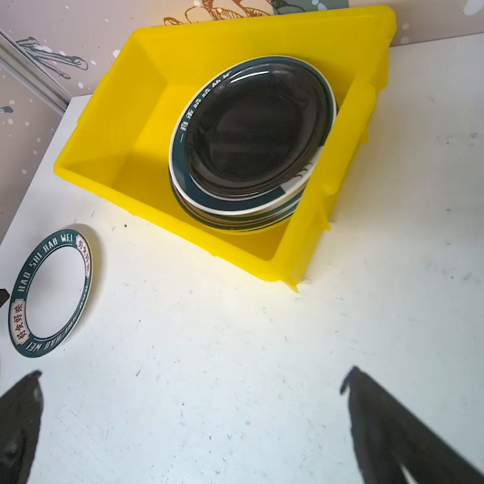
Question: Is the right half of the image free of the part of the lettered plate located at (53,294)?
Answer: yes

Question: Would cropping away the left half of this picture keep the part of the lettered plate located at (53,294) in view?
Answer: no

